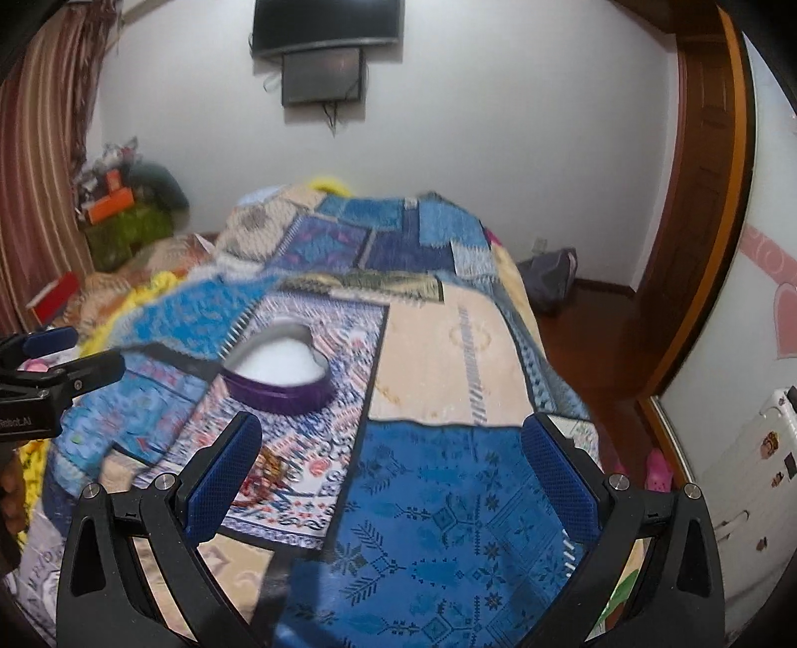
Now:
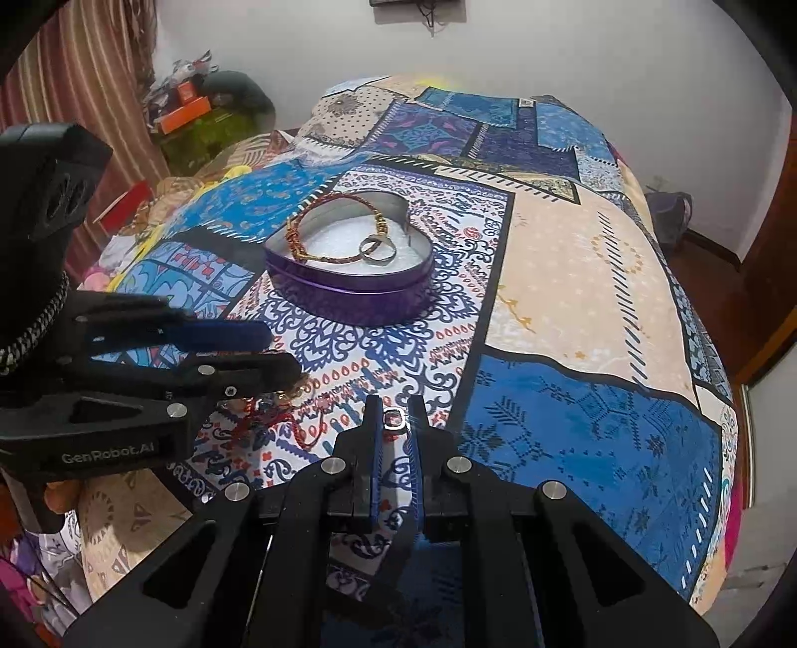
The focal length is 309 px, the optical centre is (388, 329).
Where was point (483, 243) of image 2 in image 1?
[365, 351]
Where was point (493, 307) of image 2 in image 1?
[373, 394]
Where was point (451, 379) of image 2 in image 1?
[348, 439]
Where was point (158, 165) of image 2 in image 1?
[82, 255]
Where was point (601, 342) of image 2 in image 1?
[450, 403]
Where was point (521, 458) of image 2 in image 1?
[393, 474]
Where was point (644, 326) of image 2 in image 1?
[487, 386]
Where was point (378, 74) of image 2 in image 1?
[283, 174]
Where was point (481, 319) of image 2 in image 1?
[364, 403]
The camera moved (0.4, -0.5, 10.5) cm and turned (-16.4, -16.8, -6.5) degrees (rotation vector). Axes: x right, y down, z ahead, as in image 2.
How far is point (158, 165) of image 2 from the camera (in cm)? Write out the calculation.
Same point in image 1: (82, 255)
Lens distortion: too large to triangulate
Depth by eye ~ 125.5 cm
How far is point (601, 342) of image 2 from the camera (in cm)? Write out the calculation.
Same point in image 1: (450, 403)
Lens distortion: too large to triangulate
Depth by eye ~ 15.4 cm
